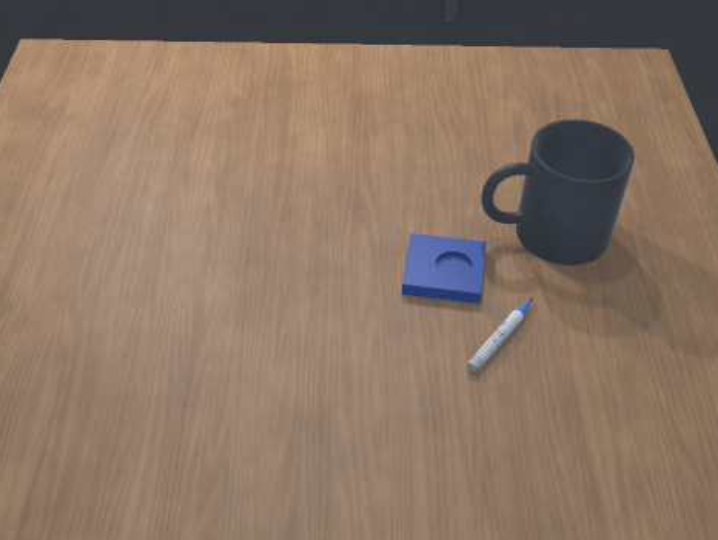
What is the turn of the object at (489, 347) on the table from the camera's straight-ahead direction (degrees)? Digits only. 37
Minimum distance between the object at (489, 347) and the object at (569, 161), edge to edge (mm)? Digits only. 50
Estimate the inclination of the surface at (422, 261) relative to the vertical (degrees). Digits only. 90
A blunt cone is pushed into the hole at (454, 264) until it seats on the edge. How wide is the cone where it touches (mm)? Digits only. 30
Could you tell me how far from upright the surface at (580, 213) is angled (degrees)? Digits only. 0
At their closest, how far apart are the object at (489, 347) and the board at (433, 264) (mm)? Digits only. 27
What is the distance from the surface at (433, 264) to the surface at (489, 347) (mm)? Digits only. 93
